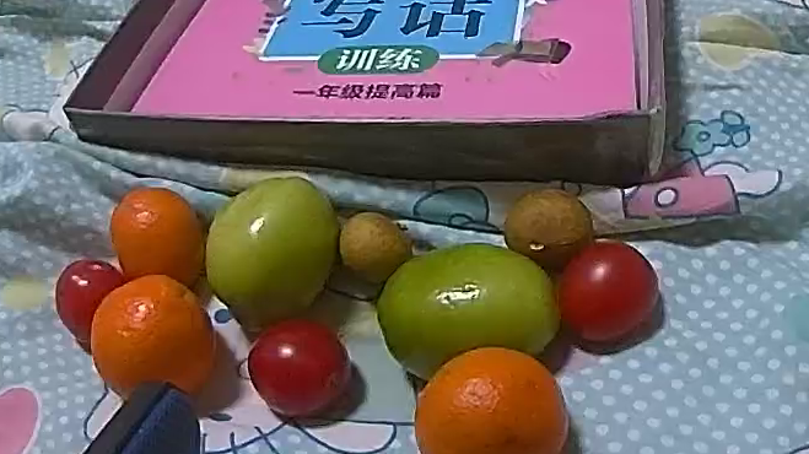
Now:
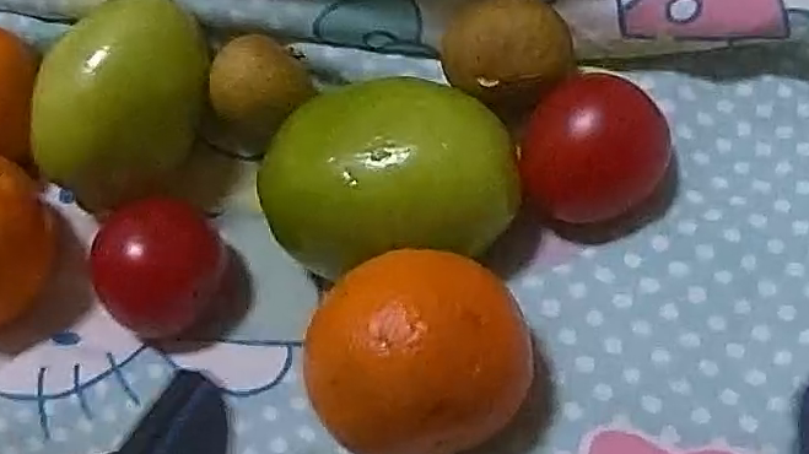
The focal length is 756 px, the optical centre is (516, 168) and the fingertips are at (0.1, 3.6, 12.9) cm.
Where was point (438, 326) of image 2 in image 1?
[510, 388]
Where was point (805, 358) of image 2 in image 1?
[753, 422]
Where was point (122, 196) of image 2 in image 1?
[272, 318]
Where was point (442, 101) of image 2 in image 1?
[505, 258]
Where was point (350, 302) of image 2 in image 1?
[450, 377]
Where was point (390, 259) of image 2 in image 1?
[476, 353]
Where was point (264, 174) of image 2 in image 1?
[380, 307]
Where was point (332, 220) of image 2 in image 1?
[431, 334]
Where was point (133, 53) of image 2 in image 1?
[289, 220]
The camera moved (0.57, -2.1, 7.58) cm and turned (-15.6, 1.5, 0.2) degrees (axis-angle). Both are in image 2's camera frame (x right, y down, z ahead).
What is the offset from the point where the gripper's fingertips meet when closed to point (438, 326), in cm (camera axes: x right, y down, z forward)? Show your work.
In image 1: (510, 388)
Lens distortion: small
Corrected for the turn = (510, 388) rotated by (15.6, -1.5, -0.2) degrees = (491, 176)
Parallax in y = 176 - 326 = -150 px
Pixels from centre = 176 - 168 = 8 px
Depth = (focal length × move down - pixels from centre × move ahead) / parallax = (756 × (-2.1) - 8 × 7.58) / (-150) = (-1587.6 - 60.64) / (-150) = -1648.24 / (-150) = 11.0 cm
Right of the camera = (x - centre x) × depth / focal length = (438 - 516) × 11.0 / 756 = -1.1 cm
Down from the camera = (y - centre y) × depth / focal length = (326 - 168) × 11.0 / 756 = 2.3 cm
Offset = (right, down, depth) - fingertips = (-1.1, 2.3, 11.0) - (0.1, 3.6, 12.9) = (-1.2, -1.3, -1.9) cm
Would the fingertips close on that exact spot? maybe
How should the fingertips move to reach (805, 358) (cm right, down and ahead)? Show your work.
In image 1: (753, 422)
Lens distortion: too large to triangulate
Depth by eye ≈ 13.4 cm
Right of the camera ≈ 5.5 cm
Down from the camera ≈ 3.7 cm
Offset = (right, down, depth) - fingertips = (5.5, 3.7, 13.4) - (0.1, 3.6, 12.9) = (5.4, 0.1, 0.5) cm
Would the fingertips close on that exact spot? no
